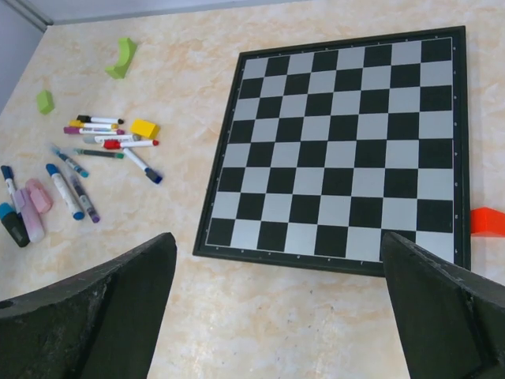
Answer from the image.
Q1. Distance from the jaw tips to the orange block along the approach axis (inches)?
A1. 4.6

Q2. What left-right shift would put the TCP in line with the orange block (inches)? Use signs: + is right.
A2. 8.1

